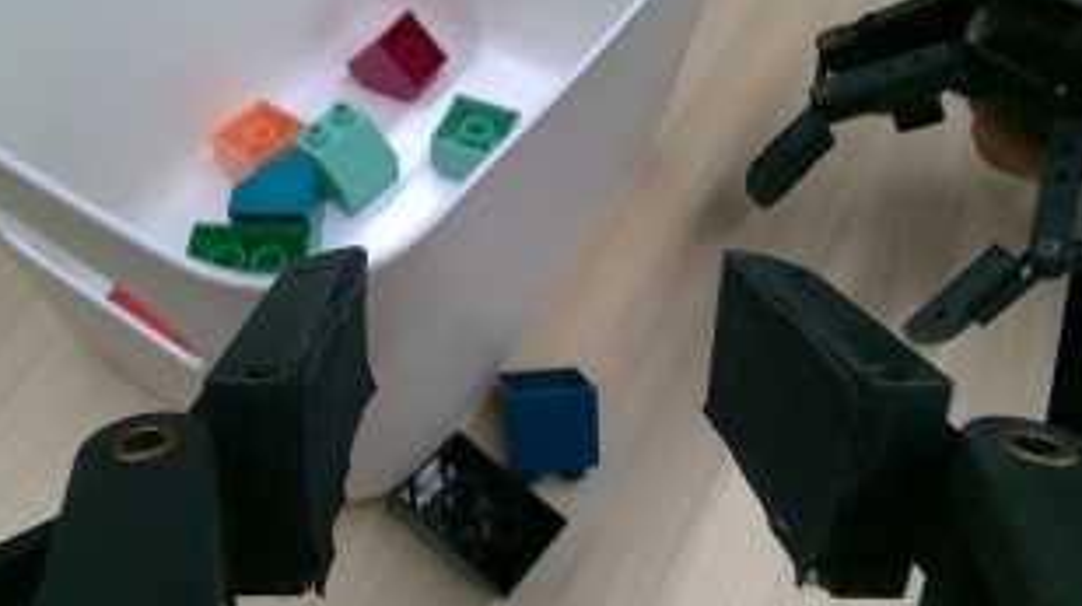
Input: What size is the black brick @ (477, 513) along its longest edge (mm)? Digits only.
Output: 47
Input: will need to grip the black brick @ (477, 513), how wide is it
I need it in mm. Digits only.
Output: 33
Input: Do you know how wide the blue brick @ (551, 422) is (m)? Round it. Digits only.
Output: 0.03
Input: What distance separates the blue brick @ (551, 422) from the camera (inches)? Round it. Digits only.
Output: 10
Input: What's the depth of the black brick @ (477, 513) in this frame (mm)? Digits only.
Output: 245
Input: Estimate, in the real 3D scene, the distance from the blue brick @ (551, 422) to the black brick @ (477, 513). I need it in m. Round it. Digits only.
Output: 0.04
